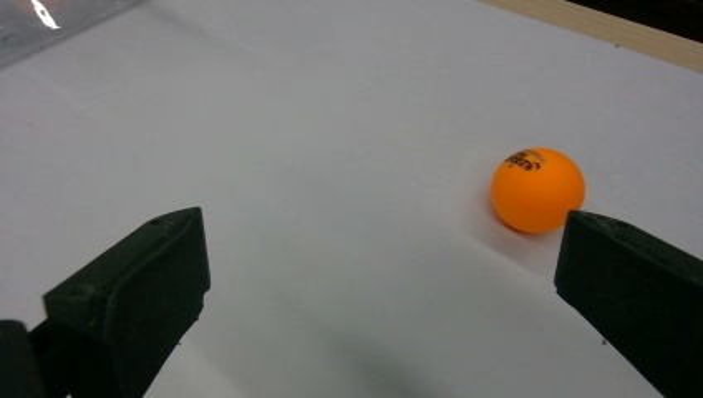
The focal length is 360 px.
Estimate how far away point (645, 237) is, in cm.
7.6
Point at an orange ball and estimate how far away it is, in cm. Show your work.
Location: (538, 186)
Opposite edges: (505, 221), (568, 158)
Apparent span = √((568 − 505)² + (221 − 158)²) = 89 px
Real span ≈ 3.8 cm
Distance = focal length × real span / apparent span = 360 × 3.8 / 89 = 15.4 cm
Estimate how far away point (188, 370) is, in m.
0.144
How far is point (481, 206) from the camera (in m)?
0.188
